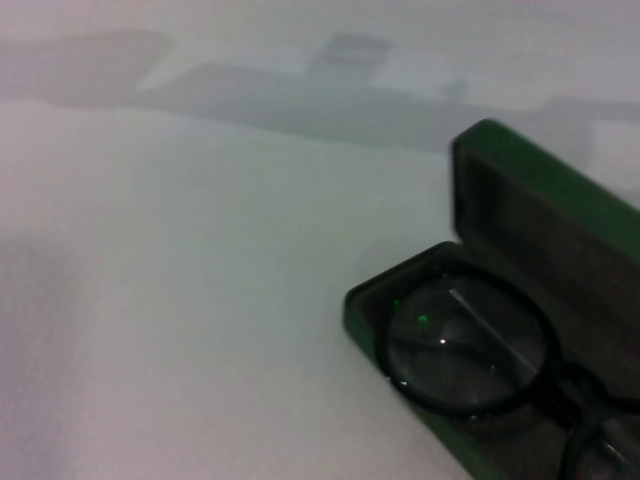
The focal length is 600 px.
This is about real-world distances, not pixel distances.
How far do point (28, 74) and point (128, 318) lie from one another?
0.725 feet

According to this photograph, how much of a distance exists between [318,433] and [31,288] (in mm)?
140

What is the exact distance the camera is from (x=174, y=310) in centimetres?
25.7

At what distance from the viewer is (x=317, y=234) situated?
0.955ft

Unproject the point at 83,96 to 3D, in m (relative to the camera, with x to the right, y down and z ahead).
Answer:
(-0.145, -0.087, 0.365)

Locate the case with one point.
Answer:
[530,191]

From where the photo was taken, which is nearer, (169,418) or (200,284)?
(169,418)

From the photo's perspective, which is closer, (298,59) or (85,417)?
(85,417)

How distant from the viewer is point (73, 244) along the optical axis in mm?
280

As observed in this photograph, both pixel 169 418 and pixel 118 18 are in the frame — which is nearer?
pixel 169 418

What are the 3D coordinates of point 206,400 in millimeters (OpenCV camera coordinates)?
(-45, 60, 229)

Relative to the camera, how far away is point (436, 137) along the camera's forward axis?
350 mm

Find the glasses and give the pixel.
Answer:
[465, 345]

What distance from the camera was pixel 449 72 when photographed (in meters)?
0.401

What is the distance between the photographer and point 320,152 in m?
0.336

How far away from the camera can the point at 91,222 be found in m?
0.290

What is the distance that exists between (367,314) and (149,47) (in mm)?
265

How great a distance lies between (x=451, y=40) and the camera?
0.431m

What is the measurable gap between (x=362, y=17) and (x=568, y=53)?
148mm
